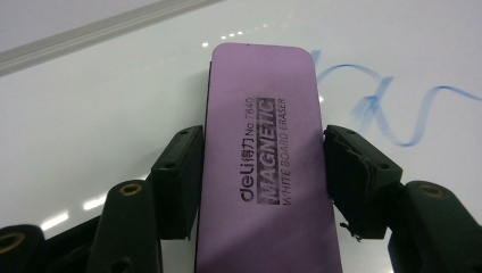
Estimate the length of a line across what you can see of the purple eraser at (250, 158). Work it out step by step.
Physical span ≈ 4.3 cm
Edge pixels: (205, 158), (323, 158)
Apparent span = 323 − 205 = 118 px
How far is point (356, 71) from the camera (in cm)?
15.6
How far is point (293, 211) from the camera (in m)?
0.082
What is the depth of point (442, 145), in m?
0.137
